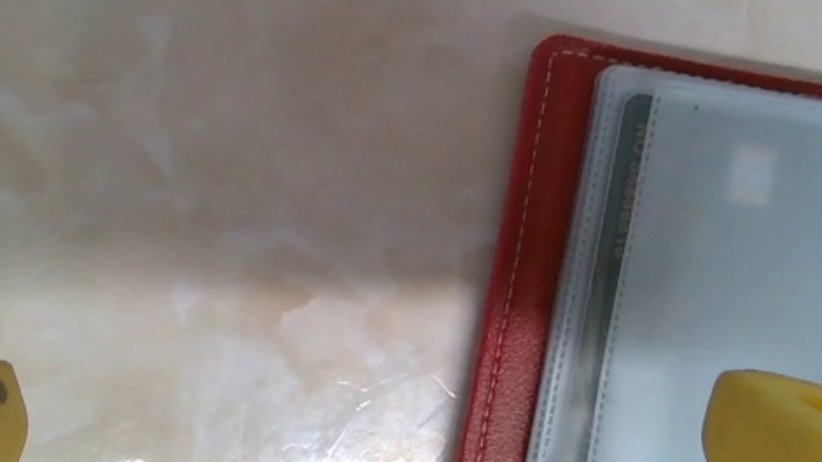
The separation between the fingertips and the card holder at (721, 319) measures 86 mm.
